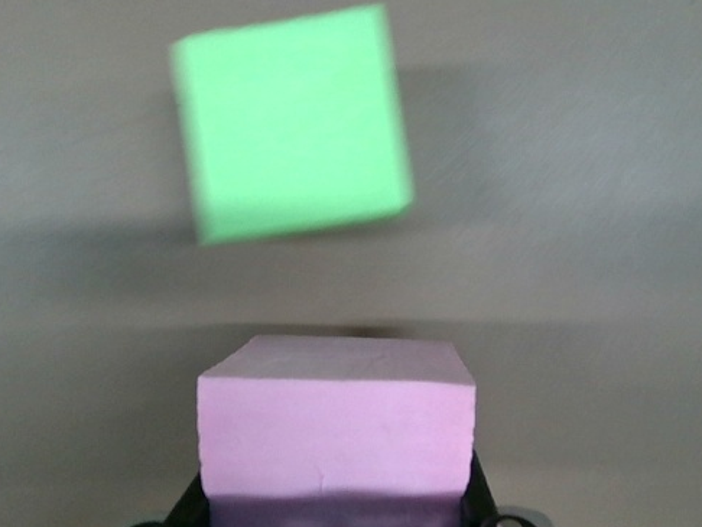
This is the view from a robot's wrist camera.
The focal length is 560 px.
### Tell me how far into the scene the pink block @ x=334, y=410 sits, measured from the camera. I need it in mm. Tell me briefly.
Estimated at 125 mm.

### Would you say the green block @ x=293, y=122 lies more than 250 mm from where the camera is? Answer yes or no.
no

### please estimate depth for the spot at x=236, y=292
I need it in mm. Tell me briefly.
Roughly 228 mm from the viewpoint.

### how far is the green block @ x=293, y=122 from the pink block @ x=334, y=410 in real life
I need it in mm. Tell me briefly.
That's roughly 85 mm.

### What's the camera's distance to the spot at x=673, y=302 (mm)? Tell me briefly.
220 mm or so.

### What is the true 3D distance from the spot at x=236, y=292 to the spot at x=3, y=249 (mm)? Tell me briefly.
It comes to 95 mm.

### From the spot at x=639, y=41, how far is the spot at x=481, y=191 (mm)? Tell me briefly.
It's about 84 mm.

